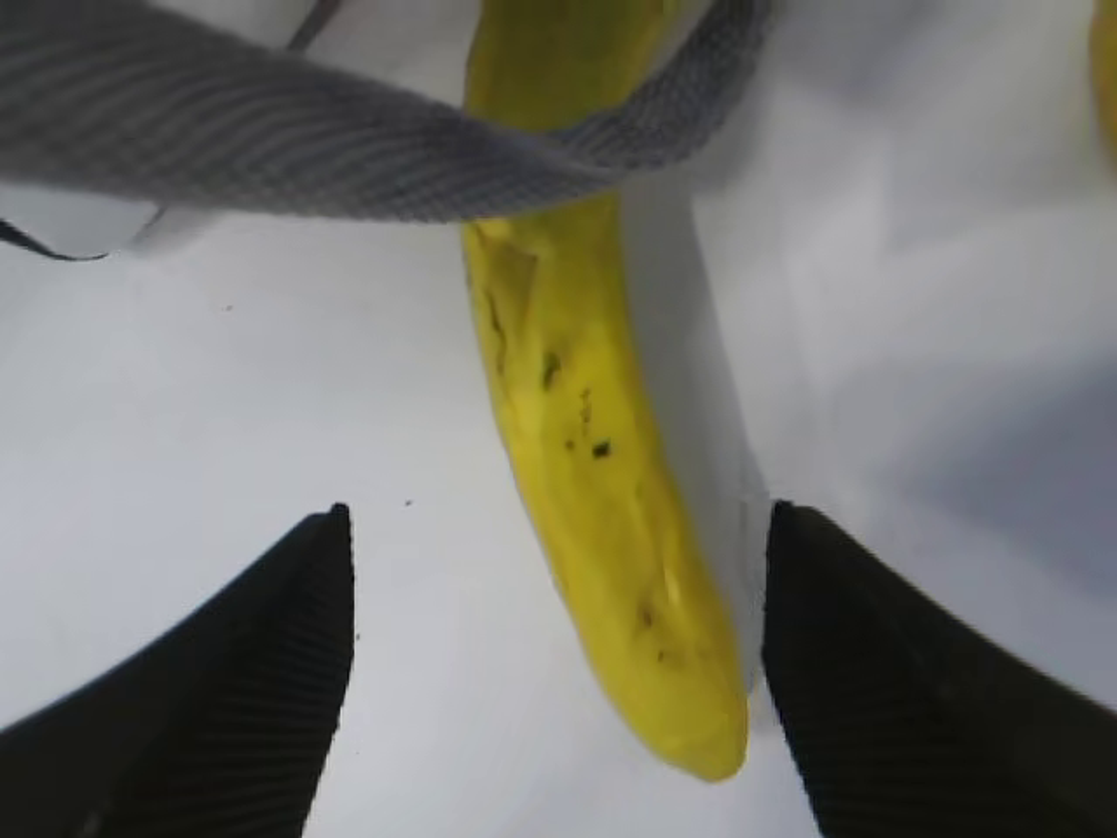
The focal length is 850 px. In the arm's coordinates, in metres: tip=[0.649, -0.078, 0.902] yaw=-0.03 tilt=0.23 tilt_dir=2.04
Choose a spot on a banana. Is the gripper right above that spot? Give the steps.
Banana: at (575, 402)
Spot straight below the gripper: (577, 459)
Error right in the image ≈ 0.000 m
Error up in the image ≈ 0.011 m
Image right, in the arm's axes = (cos(yaw), sin(yaw)) = (cos(-0.03), sin(-0.03)) = (1.000, -0.030)
Image up, in the arm's axes = (-sin(yaw), cos(yaw)) = (0.030, 1.000)
Move = error right × image right + error up × image up = 0.000 × (1.000, -0.030) + 0.011 × (0.030, 1.000) = (0.000, 0.011) m
New position = tip + move = (0.649, -0.078) + (0.000, 0.011) = (0.649, -0.067) m
Distance to move = √(0.000² + 0.011²) = 0.011 m
Lined up (within 0.02 m)? 0.011 < 0.02, so yes
